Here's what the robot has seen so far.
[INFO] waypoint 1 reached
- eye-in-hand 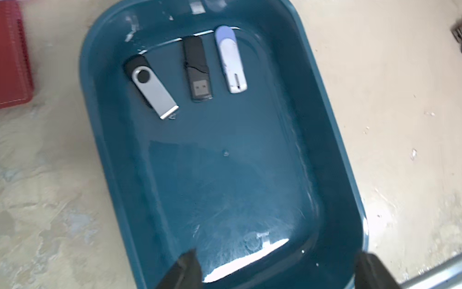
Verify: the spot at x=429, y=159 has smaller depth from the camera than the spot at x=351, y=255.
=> no
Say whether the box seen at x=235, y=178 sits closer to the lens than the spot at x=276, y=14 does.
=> no
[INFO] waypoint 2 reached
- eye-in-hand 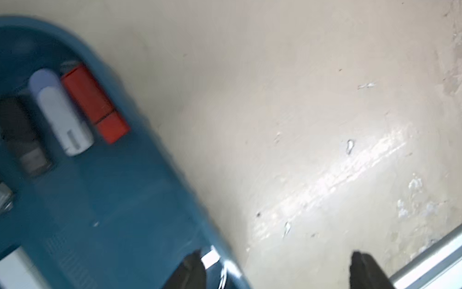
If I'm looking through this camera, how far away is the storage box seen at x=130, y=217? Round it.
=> 10 inches
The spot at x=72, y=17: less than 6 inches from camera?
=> no
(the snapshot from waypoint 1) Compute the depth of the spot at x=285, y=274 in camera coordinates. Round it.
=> 11 inches
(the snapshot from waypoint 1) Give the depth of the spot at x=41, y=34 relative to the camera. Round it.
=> 11 inches
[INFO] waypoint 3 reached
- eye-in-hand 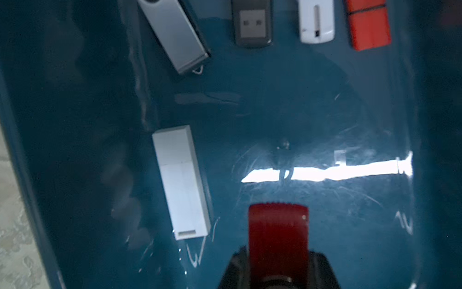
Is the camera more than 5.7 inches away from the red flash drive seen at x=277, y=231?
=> no
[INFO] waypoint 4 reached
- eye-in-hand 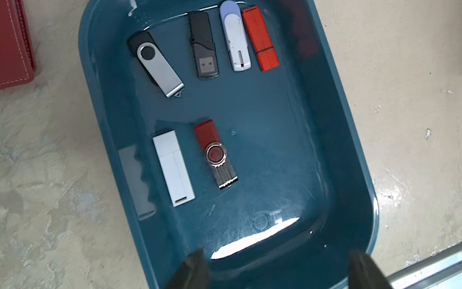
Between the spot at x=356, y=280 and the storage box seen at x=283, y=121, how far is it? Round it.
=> 8 inches
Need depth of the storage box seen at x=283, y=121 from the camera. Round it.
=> 11 inches
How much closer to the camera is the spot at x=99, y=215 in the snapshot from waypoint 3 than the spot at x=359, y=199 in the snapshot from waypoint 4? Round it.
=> 4 inches
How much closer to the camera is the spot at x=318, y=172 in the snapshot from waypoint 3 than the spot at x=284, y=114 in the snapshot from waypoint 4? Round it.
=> 5 inches
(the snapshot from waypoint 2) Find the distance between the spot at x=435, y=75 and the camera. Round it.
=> 9 inches
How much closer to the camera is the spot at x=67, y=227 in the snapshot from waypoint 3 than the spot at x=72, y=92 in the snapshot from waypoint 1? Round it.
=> 6 inches
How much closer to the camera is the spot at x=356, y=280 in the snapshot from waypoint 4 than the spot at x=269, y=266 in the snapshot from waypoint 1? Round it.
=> 8 inches
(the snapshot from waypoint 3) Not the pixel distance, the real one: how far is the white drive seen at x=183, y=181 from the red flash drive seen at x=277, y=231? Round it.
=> 4 inches
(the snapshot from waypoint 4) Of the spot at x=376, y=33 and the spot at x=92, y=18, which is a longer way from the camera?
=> the spot at x=376, y=33
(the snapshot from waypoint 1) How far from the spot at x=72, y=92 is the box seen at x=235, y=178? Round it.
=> 6 inches
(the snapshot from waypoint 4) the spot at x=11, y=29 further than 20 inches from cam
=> no
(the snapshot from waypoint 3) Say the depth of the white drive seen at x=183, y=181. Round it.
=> 7 inches
